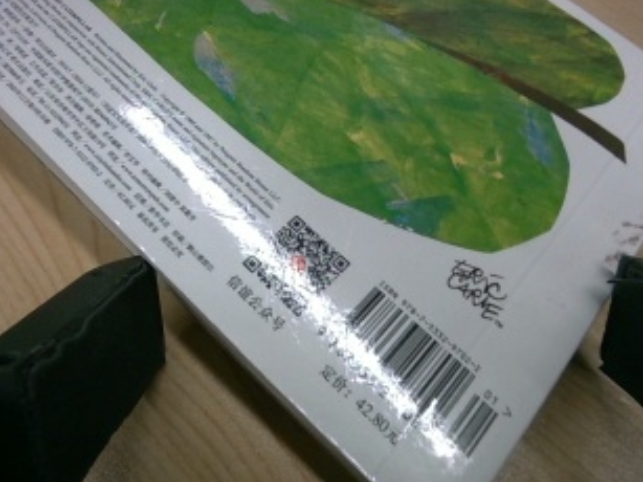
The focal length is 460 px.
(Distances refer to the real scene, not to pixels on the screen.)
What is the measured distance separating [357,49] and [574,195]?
55mm

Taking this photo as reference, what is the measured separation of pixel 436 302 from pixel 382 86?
0.154ft

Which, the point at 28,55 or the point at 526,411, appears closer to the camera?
the point at 526,411

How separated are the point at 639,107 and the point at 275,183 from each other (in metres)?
0.084

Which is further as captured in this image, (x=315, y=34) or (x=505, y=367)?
(x=315, y=34)

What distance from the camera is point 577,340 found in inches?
2.95

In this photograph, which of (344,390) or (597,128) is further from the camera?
(597,128)

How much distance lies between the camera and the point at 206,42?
96 mm

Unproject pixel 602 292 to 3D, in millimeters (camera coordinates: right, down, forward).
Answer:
(50, 9, 79)

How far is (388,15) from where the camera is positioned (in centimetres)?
10.5

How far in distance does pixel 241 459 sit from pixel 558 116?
95 mm

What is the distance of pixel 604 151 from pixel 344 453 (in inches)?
3.12

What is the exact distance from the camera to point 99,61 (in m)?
0.092

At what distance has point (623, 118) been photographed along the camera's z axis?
9.7 centimetres

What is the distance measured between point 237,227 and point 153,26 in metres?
0.050

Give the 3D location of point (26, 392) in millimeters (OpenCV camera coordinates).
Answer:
(-33, 17, 52)

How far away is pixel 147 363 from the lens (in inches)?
3.05

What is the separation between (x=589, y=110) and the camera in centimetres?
9.7

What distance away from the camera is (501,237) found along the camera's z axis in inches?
3.23

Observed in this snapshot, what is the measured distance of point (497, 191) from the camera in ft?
0.283

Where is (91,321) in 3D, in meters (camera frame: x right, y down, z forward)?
(-0.031, 0.011, 0.063)
